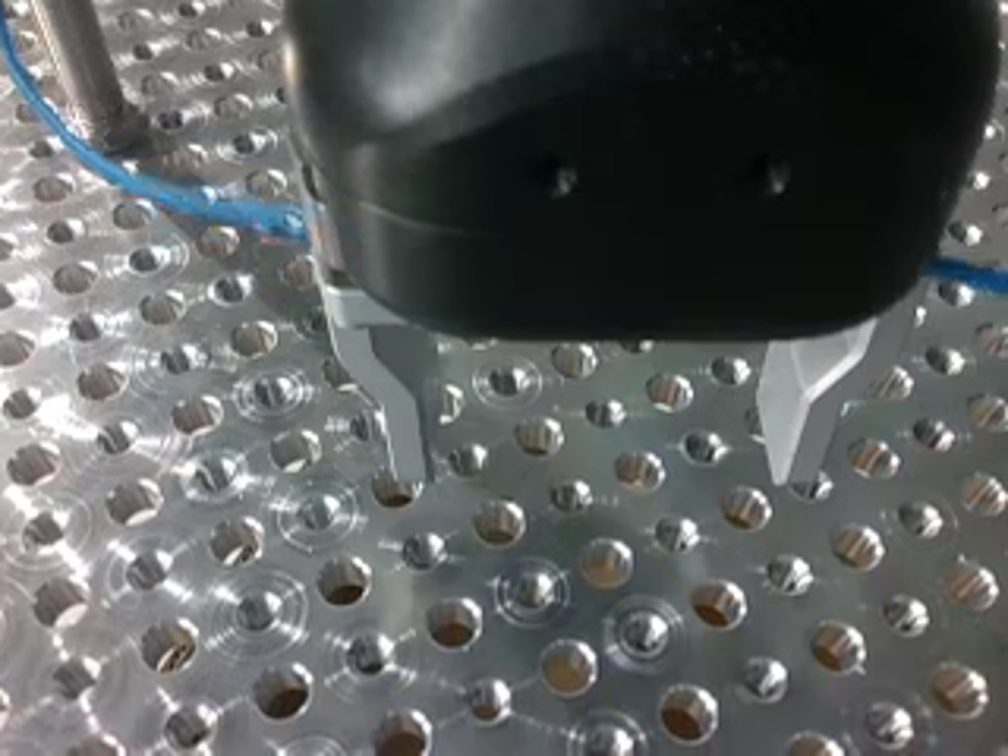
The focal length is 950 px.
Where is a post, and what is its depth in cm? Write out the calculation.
Position in the image: (80, 61)
Opposite edges: (63, 81), (112, 60)
Span in pixels = sqrt((112 - 63)^2 + (81 - 60)^2) = 53 px
Actual span: about 1.1 cm
Distance from the camera = focal length * actual span / span in pixels = 950 * 1.1 / 53 = 19.7 cm
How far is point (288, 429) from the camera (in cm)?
17.8
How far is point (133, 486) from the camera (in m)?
0.169
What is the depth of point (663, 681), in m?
0.154
